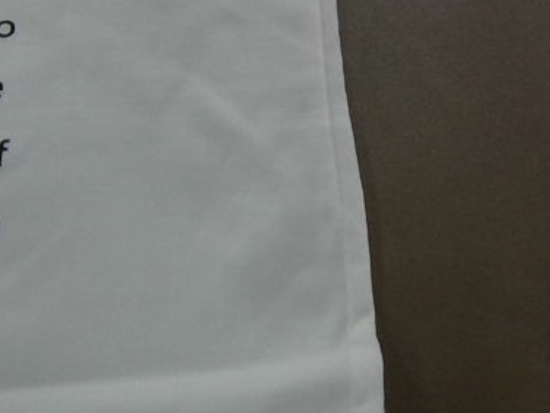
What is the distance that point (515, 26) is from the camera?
0.223 metres

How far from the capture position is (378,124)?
8.32 inches

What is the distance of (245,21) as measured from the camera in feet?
0.722

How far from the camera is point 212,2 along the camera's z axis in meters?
0.222

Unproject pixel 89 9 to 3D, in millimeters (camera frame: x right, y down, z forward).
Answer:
(-61, -65, 220)

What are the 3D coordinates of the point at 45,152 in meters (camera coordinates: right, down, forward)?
(-0.069, -0.016, 0.205)

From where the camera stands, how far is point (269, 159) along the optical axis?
0.674 feet

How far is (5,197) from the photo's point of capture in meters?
0.201

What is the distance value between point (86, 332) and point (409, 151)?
10.9 centimetres

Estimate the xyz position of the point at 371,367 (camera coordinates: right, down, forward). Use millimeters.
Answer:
(26, 43, 187)

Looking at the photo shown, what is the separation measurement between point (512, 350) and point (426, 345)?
0.024 m

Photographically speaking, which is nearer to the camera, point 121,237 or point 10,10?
point 121,237

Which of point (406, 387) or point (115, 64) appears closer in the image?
point (406, 387)

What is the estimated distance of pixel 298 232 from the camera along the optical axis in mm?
198

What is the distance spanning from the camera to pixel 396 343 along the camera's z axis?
7.55 inches

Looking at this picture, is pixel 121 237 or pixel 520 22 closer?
pixel 121 237

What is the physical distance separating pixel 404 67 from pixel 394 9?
22 millimetres

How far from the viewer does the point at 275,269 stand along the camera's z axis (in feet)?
0.640

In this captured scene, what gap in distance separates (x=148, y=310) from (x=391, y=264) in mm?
71

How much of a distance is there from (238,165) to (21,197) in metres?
0.065

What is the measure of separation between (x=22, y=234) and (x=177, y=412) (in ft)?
0.222
